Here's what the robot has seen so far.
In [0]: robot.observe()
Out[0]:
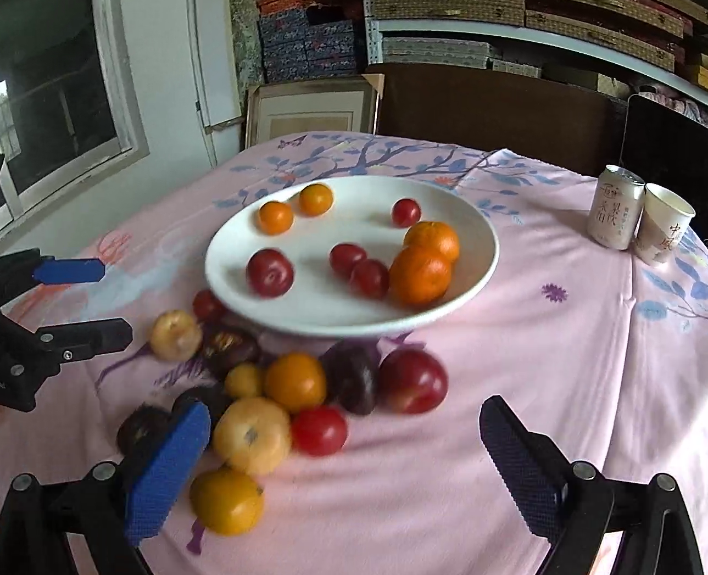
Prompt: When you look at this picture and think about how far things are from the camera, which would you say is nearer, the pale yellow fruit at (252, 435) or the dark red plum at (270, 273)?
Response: pale yellow fruit

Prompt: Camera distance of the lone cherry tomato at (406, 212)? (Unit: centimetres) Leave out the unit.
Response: 33.0

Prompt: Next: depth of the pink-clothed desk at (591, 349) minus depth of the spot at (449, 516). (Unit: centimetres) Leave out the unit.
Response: 7.3

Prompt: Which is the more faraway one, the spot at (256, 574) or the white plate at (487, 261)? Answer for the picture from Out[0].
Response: white plate at (487, 261)

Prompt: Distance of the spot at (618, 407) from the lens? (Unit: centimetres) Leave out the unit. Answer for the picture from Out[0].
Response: 16.9

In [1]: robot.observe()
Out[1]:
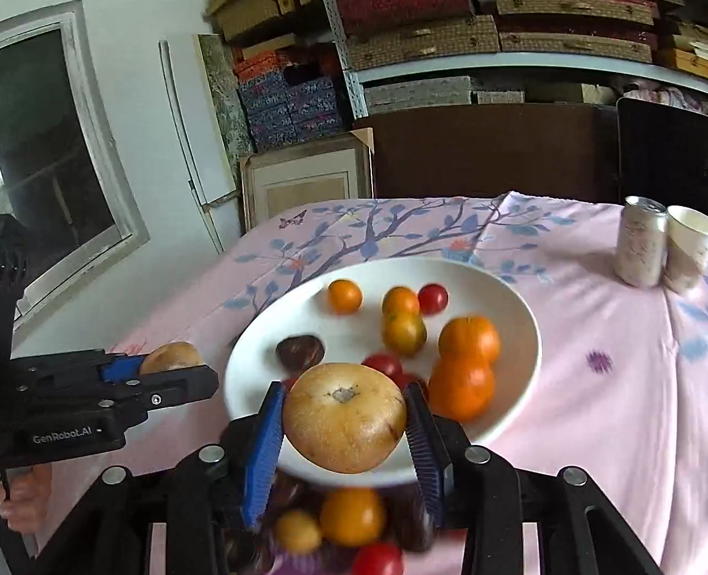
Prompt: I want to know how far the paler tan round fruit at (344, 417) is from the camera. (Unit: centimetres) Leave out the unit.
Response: 10.0

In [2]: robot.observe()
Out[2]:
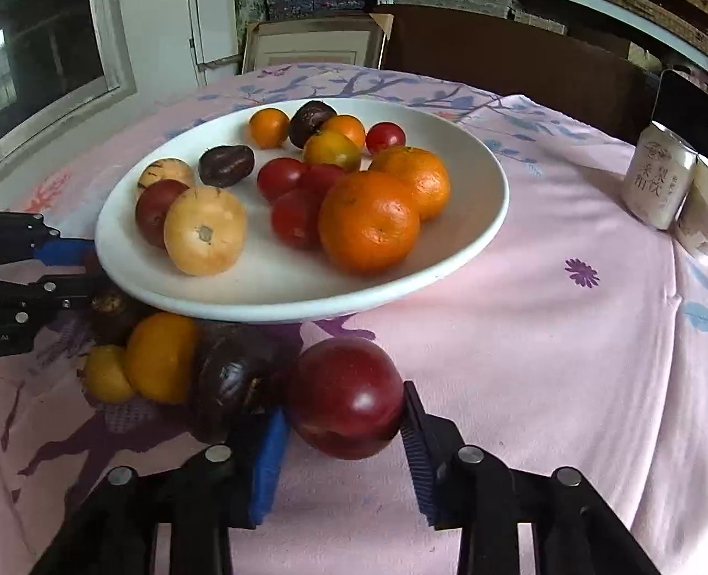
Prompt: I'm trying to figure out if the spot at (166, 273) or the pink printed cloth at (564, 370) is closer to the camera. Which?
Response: pink printed cloth at (564, 370)

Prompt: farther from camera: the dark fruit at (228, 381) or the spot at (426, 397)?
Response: spot at (426, 397)

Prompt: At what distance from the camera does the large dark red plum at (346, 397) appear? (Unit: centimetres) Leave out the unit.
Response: 9.2

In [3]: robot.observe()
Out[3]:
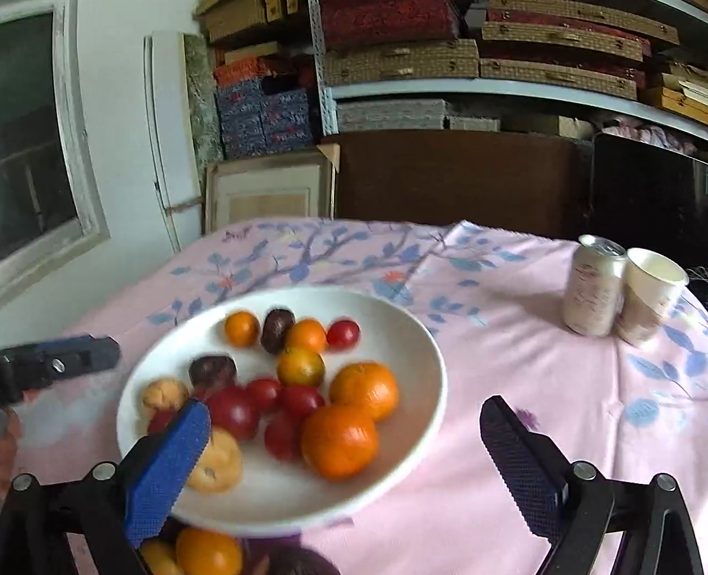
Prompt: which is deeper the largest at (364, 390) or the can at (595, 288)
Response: can

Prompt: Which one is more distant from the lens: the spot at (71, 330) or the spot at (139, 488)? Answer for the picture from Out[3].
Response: spot at (71, 330)

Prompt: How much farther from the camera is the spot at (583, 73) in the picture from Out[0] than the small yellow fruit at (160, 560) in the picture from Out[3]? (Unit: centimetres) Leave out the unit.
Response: 64.8

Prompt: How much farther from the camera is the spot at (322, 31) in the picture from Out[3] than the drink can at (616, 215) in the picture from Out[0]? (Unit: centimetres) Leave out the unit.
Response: 66.5

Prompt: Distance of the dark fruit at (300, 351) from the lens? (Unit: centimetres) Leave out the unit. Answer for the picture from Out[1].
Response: 27.8

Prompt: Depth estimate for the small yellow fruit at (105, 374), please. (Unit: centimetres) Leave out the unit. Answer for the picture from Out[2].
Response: 10.9

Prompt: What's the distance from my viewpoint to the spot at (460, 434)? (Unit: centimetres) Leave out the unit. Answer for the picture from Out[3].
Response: 21.4

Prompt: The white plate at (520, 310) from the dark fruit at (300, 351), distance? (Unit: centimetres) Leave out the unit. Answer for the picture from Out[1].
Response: 18.6

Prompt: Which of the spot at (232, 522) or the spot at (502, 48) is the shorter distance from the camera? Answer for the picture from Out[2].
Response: spot at (232, 522)

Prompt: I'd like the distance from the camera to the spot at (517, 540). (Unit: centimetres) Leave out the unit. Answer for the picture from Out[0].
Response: 12.1

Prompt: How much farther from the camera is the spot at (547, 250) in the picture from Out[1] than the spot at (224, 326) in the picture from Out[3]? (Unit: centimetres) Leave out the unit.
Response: 7.4

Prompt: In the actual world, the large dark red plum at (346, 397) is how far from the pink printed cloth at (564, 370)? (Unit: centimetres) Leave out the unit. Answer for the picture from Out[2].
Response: 10.8

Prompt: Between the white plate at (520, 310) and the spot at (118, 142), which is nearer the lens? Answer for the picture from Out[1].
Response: white plate at (520, 310)

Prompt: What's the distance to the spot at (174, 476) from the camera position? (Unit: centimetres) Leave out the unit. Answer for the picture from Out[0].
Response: 7.4

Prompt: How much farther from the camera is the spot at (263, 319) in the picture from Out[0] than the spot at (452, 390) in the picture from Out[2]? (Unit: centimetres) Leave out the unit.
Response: 7.7

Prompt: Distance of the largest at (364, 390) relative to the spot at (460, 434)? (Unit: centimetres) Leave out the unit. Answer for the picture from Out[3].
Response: 7.9

